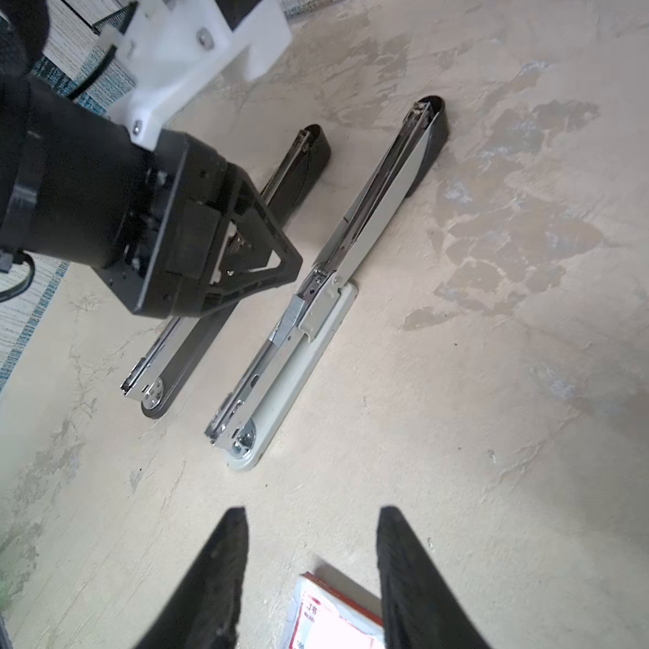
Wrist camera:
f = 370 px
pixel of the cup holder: Not found.
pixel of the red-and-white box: column 333, row 626
